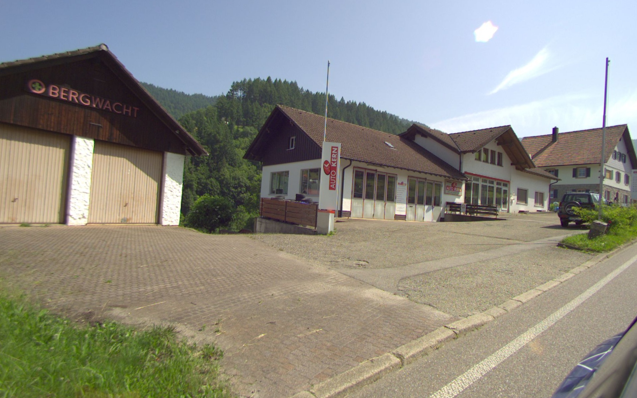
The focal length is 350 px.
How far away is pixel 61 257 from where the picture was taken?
6360 millimetres

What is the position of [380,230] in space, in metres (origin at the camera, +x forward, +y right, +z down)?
(14.56, 2.57, 1.28)

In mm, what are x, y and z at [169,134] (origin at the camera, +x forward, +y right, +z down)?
(13836, -6030, -2513)

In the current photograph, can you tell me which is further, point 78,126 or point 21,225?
point 78,126

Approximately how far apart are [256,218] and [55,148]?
9.02m

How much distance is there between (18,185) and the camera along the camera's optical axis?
10140 millimetres

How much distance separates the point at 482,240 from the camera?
12.2 metres

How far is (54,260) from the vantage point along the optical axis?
237 inches

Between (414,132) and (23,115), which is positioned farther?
(414,132)

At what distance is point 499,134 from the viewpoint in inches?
1126

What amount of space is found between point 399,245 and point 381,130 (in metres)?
22.0

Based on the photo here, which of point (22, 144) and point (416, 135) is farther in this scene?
point (416, 135)

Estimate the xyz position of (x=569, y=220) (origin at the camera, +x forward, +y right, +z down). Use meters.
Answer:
(19.15, 13.57, 1.11)

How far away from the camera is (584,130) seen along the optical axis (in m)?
53.0

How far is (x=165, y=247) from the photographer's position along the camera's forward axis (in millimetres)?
8082

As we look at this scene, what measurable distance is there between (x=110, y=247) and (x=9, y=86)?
626 cm

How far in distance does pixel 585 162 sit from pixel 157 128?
54404mm

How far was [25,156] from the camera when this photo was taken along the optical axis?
10250 millimetres

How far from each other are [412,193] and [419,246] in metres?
20.5

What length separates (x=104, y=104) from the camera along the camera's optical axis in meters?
11.7

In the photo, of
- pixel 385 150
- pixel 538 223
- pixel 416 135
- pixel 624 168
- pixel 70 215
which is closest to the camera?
pixel 70 215

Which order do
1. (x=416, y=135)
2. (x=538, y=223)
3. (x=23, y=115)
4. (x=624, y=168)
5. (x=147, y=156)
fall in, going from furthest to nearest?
(x=624, y=168) → (x=416, y=135) → (x=538, y=223) → (x=147, y=156) → (x=23, y=115)

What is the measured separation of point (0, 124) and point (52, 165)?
165 cm
